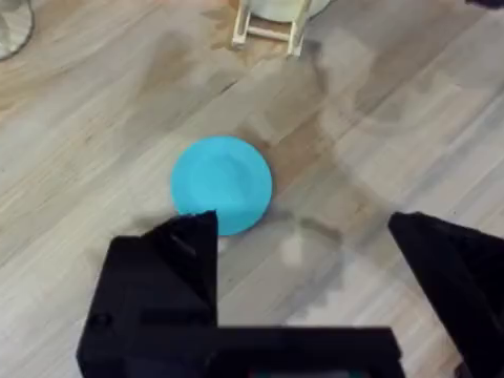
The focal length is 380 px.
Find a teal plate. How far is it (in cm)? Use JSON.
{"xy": [222, 184], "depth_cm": 43.6}
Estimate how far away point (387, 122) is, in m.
0.462
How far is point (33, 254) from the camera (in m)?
0.420
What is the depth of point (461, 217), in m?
0.446
